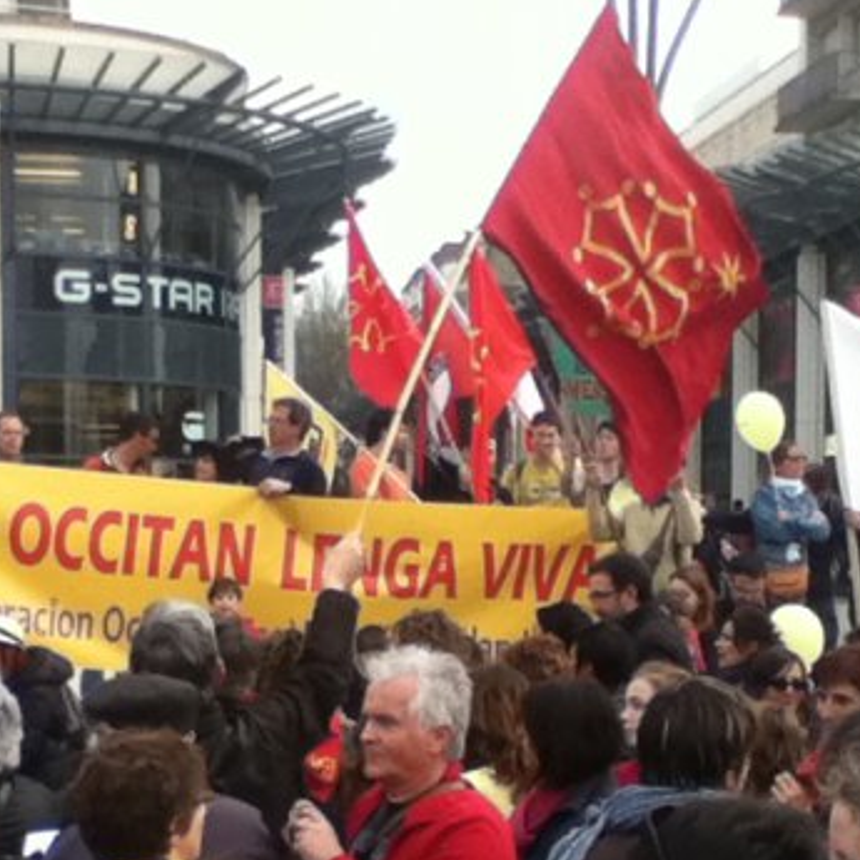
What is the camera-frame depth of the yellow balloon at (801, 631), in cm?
1146.9
